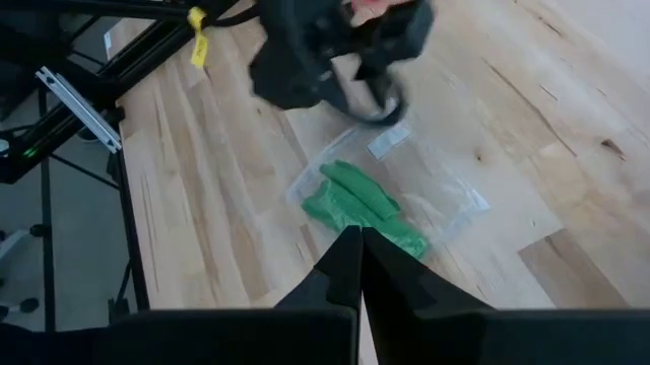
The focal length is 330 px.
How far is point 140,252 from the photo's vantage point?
44.6 centimetres

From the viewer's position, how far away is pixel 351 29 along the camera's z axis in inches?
10.45

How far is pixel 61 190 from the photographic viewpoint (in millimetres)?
1793

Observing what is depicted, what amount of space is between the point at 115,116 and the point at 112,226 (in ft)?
4.084

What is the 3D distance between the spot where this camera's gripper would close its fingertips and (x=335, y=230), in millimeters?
235

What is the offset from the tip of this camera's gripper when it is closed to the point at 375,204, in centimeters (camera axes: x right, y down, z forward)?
(3.2, 0.1, 20.5)

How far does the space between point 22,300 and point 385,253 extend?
7.350ft

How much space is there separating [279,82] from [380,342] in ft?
0.660

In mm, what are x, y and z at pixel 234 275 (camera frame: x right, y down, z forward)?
(-112, 106, 380)

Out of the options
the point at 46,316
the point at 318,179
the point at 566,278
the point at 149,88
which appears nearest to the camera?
the point at 566,278

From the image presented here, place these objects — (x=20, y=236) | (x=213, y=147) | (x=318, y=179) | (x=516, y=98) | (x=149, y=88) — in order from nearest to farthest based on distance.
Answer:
(x=516, y=98), (x=318, y=179), (x=213, y=147), (x=149, y=88), (x=20, y=236)

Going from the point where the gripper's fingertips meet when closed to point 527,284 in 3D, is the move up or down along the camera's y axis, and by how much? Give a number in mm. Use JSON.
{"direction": "down", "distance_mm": 65}

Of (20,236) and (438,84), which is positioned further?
(20,236)

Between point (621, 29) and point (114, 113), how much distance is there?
681 millimetres

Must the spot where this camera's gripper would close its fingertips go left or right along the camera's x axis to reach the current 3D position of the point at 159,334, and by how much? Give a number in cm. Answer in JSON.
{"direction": "left", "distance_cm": 2.9}

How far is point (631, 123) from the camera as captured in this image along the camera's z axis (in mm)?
274

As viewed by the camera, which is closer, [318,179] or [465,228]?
[465,228]

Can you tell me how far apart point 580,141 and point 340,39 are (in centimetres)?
22.6

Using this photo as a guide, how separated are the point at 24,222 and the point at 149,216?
201.1cm

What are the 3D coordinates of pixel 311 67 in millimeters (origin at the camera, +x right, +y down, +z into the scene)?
(-14, -85, 240)

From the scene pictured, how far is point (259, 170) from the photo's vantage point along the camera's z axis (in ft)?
1.343

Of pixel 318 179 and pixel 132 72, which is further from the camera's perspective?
pixel 132 72

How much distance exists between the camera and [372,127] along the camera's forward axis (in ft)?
1.200

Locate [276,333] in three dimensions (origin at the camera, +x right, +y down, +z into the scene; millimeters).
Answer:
(-6, 16, 35)

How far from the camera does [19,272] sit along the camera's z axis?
1708 millimetres

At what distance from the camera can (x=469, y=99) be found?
1.093 feet

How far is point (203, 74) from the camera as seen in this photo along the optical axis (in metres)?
0.503
